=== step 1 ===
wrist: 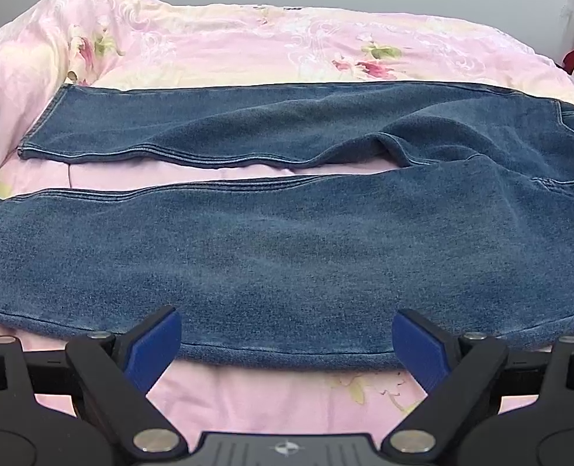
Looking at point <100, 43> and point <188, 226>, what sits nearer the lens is point <188, 226>.
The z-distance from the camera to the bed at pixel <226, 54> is 28.9 inches.
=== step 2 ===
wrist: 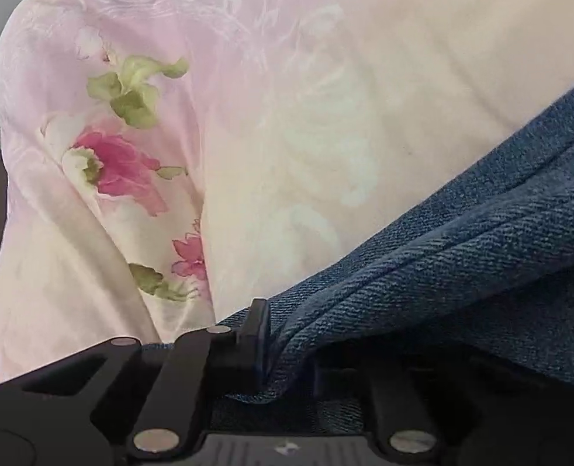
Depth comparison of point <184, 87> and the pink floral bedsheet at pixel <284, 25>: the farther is point <184, 87>.
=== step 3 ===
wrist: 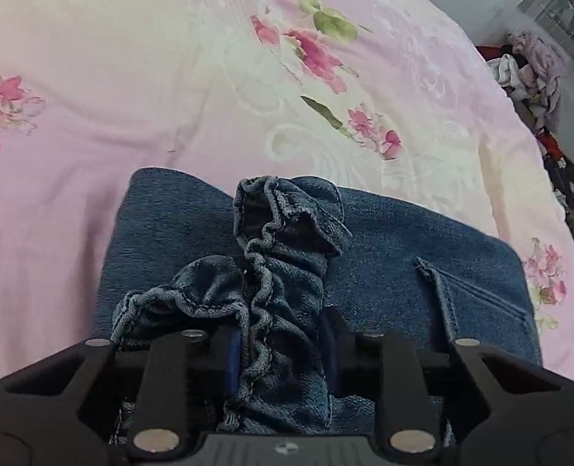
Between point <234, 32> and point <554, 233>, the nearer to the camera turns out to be point <234, 32>.
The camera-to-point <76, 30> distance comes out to 10.9 inches.
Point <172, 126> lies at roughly 11.3 inches from the camera.
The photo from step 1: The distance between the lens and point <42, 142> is 19.4 inches.
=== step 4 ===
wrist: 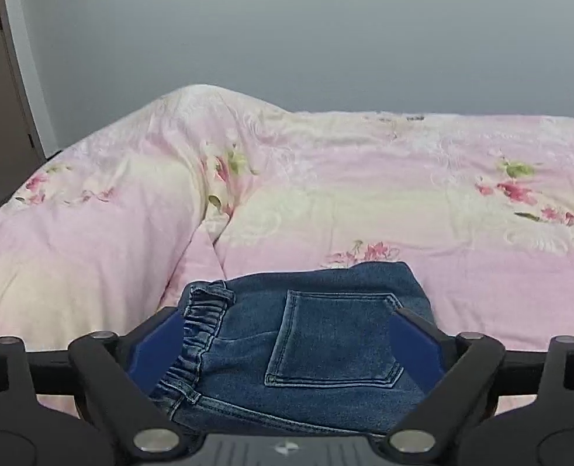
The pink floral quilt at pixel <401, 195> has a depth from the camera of 28.8 inches.
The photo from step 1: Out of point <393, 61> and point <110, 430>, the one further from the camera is point <393, 61>.
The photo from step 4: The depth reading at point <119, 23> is 85.3 inches.
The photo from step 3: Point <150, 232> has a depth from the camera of 8.5 inches.
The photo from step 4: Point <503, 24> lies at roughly 63.0 inches from the camera.
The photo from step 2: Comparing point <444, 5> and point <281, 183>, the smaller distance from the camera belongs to point <444, 5>.
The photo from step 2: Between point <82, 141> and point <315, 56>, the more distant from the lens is point <82, 141>.
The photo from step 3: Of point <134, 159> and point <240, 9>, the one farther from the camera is point <240, 9>.
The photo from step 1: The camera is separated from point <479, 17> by 69.2 inches.
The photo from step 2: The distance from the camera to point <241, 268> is 8.6 inches.
